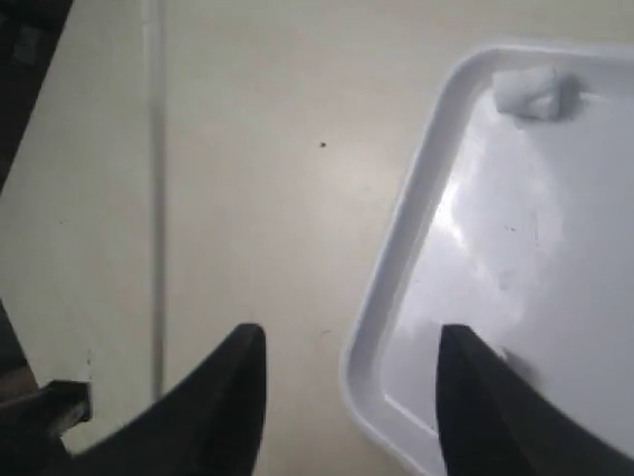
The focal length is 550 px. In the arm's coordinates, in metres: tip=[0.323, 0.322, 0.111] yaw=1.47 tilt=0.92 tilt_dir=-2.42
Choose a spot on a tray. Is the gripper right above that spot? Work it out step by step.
Tray: pixel (559, 237)
Where the gripper would land: (577, 357)
Offset right in the picture ≈ -0.004 m
Offset up in the picture ≈ 0.046 m
Picture right, in the arm's axes = (cos(yaw), sin(yaw)) = (cos(1.47), sin(1.47)) = (0.101, 0.995)
Picture up, in the arm's axes = (-sin(yaw), cos(yaw)) = (-0.995, 0.101)
Move = offset right × picture right + offset up × picture up = -0.004 × (0.101, 0.995) + 0.046 × (-0.995, 0.101) = (-0.046, 0.001) m
Target = tip + move = (0.323, 0.322) + (-0.046, 0.001) = (0.277, 0.323) m
Distance to move = √((-0.046)² + 0.001²) = 0.046 m
Lined up (within 0.02 m)? 0.046 ≥ 0.02, so no
